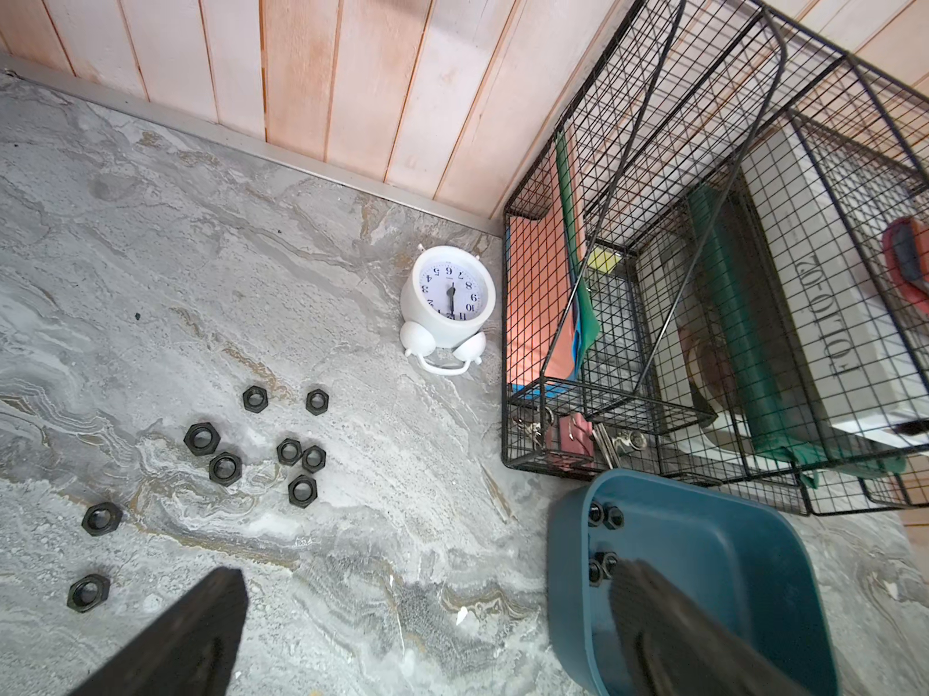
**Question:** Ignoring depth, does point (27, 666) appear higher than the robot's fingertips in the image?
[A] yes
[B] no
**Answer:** B

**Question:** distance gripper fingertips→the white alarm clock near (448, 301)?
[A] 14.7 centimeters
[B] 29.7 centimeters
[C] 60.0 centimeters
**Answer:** B

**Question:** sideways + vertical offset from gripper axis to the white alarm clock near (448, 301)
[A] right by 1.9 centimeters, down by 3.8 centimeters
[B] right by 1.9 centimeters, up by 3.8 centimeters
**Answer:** A

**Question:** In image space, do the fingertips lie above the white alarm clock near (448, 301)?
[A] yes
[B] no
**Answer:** B

